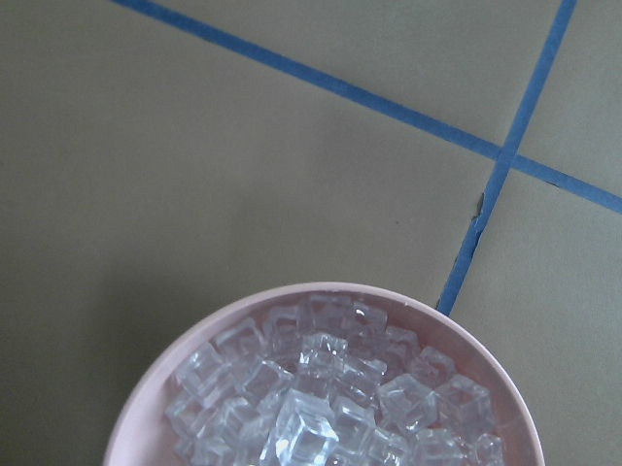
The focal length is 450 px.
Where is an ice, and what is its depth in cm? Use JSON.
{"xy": [406, 402], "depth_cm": 23.9}
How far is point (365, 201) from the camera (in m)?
0.30
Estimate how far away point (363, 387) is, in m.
0.24
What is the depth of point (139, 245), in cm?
29.8
